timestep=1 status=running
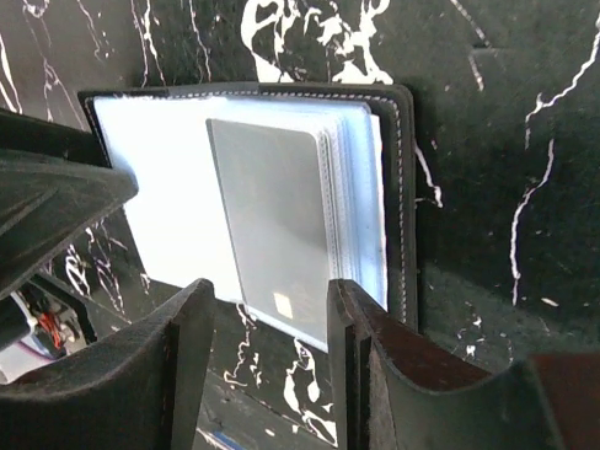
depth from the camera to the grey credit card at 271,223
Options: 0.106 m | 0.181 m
0.181 m
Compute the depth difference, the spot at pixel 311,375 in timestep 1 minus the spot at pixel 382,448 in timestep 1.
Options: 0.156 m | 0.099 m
0.156 m
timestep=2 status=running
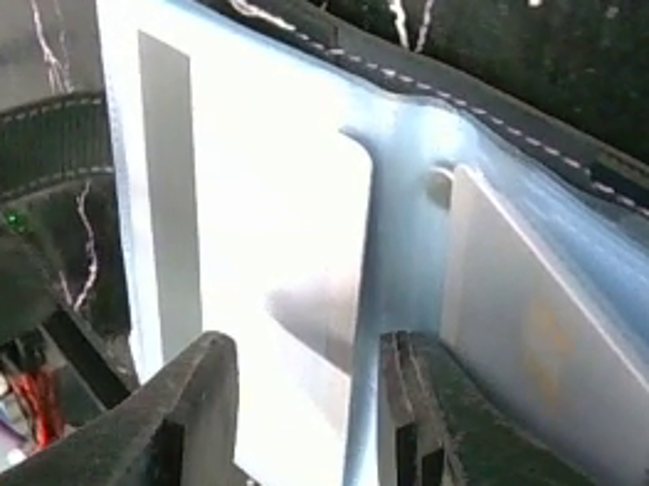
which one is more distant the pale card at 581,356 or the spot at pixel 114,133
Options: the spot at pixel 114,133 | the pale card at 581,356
the spot at pixel 114,133
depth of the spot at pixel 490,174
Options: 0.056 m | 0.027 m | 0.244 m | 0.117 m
0.117 m
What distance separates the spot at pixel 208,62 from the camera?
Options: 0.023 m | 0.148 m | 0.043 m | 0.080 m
0.148 m
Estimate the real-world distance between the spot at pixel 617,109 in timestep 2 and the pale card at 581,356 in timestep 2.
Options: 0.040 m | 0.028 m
0.028 m
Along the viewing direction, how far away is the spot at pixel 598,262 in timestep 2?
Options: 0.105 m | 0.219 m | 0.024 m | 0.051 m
0.105 m
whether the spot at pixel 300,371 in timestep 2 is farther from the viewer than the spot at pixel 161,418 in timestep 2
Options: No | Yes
Yes
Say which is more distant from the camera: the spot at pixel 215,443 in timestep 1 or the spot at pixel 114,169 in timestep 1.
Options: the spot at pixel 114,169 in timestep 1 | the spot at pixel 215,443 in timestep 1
the spot at pixel 215,443 in timestep 1
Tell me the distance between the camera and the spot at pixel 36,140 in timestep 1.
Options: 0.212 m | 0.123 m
0.212 m
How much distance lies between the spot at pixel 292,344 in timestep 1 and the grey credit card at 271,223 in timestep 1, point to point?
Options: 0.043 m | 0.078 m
0.078 m
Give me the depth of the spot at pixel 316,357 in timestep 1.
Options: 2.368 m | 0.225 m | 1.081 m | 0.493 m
0.225 m
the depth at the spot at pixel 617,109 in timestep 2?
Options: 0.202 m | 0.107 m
0.107 m
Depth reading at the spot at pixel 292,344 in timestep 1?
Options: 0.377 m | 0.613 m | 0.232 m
0.232 m
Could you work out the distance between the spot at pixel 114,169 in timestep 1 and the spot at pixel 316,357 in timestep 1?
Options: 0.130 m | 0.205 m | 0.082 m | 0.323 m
0.130 m
